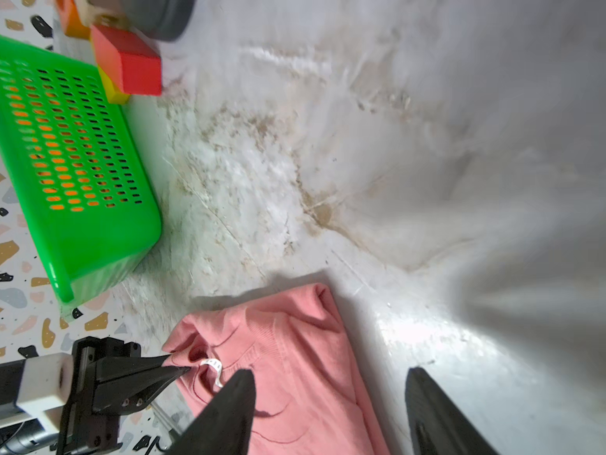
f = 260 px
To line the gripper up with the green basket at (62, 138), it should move 247mm left and 52mm up.
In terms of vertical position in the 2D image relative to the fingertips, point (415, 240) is further up.
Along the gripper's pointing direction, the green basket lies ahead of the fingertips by 184mm.
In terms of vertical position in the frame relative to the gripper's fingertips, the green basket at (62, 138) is further up.
